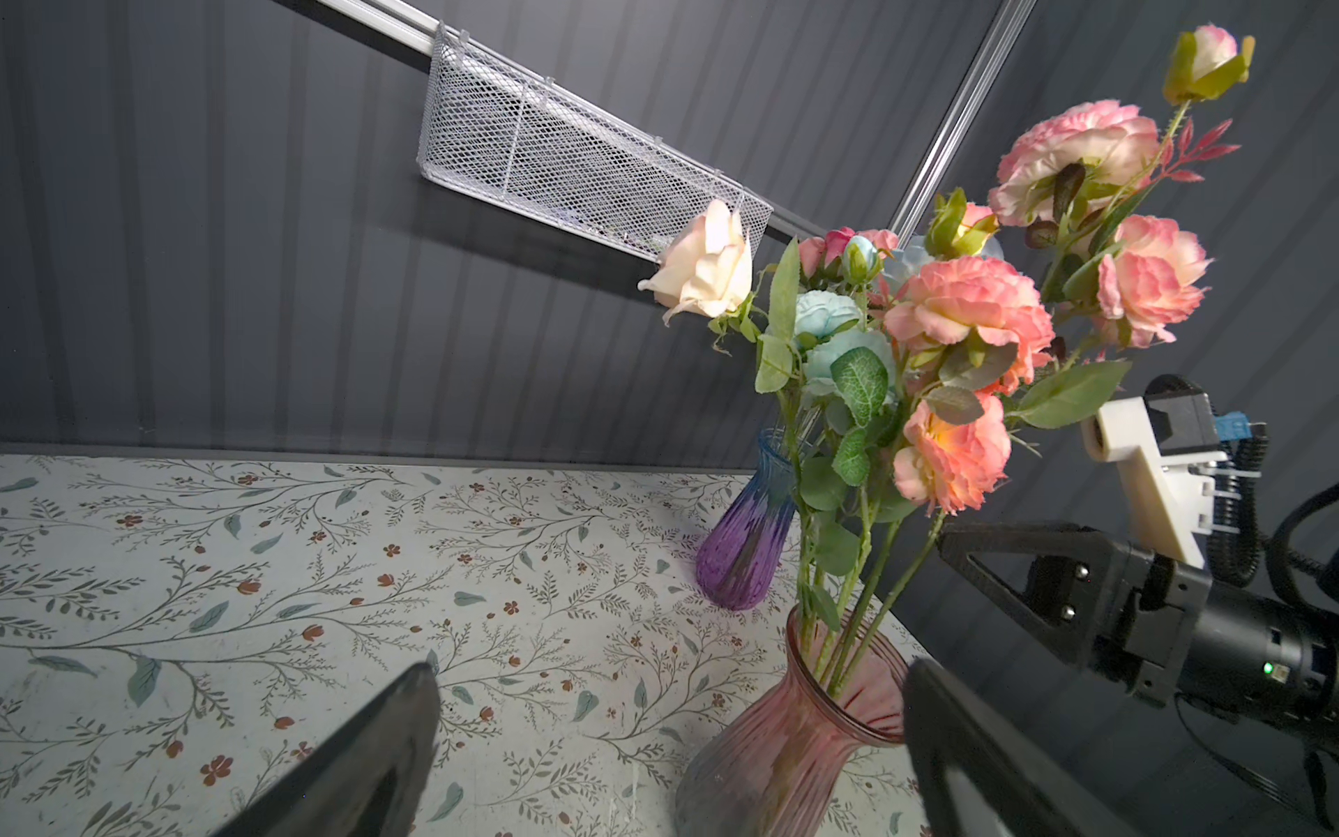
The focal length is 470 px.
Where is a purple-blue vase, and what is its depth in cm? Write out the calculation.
Location: (741, 547)
Edges: (728, 509), (787, 533)
Size in pixels = √((787 - 728)² + (533 - 509)²) = 64 px
True size ≈ 8.1 cm
Distance from the camera = focal length × true size / size in pixels = 470 × 8.1 / 64 = 59.5 cm
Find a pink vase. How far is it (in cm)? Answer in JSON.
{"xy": [760, 780], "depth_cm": 33.0}
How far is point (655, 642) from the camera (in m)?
0.54
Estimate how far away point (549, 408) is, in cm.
74.0
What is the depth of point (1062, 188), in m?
0.23
